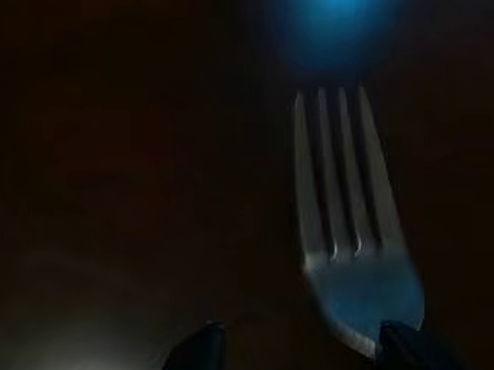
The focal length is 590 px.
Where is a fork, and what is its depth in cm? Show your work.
Position in the image: (352, 215)
Opposite edges: (299, 234), (395, 206)
Size in pixels = √((395 − 299)² + (234 − 206)²) = 100 px
Physical size ≈ 2.2 cm
Depth = focal length × physical size / size in pixels = 590 × 2.2 / 100 = 13.0 cm
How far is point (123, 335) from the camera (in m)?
0.116
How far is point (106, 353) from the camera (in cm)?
11.5
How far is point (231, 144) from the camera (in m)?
0.135
